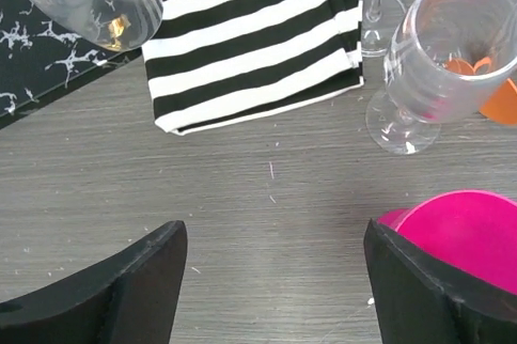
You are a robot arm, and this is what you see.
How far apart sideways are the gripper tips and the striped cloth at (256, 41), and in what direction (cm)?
left by 2 cm
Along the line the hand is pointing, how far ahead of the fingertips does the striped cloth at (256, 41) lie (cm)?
~27 cm
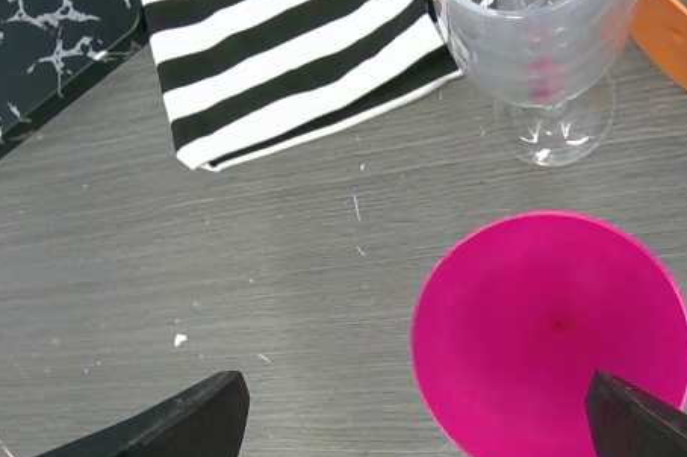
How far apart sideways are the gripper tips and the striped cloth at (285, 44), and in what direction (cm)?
left by 8 cm
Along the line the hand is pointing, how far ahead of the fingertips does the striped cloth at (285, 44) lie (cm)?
~28 cm
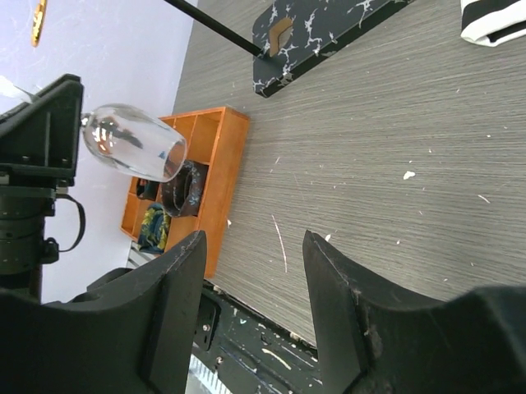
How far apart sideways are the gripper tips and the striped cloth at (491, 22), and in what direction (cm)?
right by 18 cm
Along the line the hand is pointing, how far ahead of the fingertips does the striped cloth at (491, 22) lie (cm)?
~19 cm
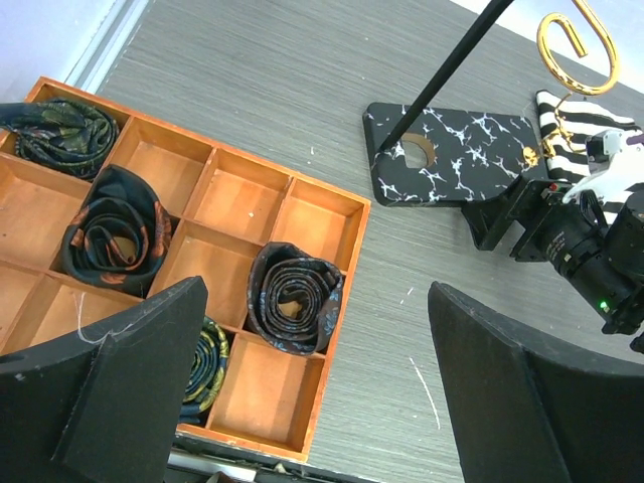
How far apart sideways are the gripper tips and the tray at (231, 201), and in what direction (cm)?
left by 10 cm
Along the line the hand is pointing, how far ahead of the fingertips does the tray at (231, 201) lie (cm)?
~23 cm
